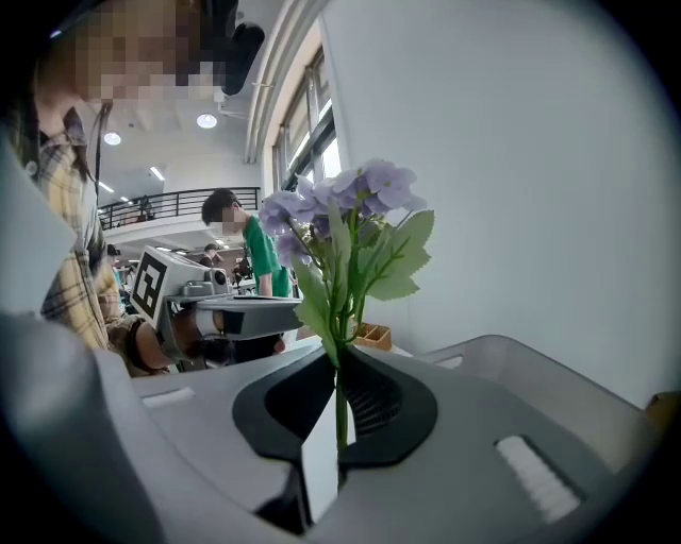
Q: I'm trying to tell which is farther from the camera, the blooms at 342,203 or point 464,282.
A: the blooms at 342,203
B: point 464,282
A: B
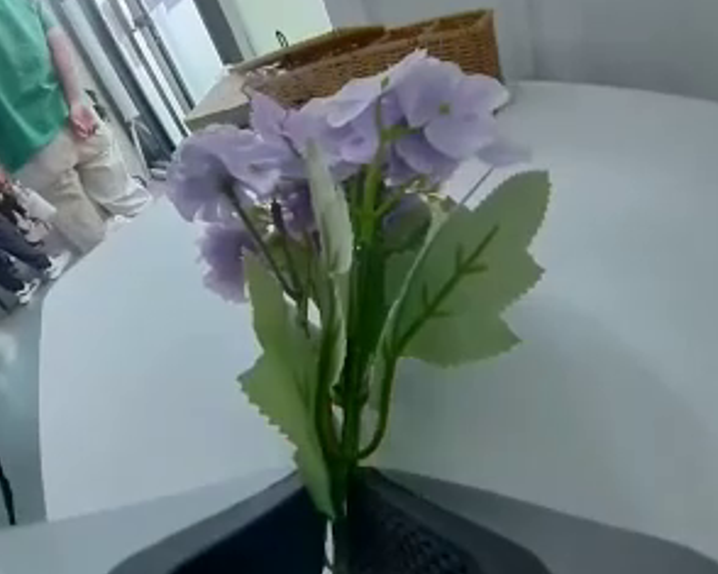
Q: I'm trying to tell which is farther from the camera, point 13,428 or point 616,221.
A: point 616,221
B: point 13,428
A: B
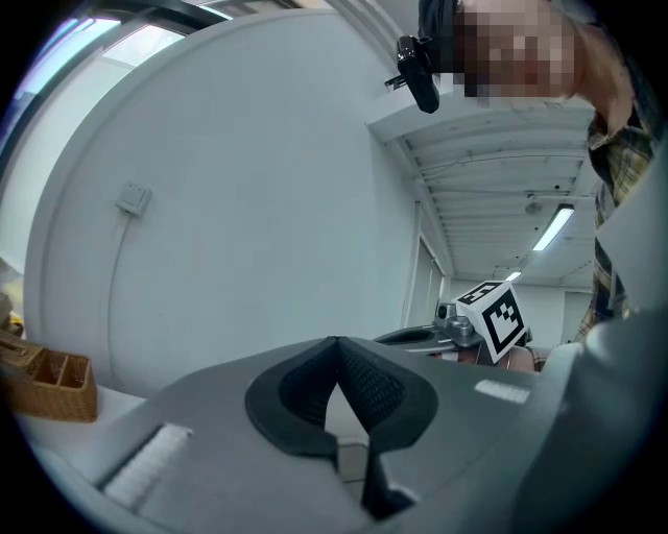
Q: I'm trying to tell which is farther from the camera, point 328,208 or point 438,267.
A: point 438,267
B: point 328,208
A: A
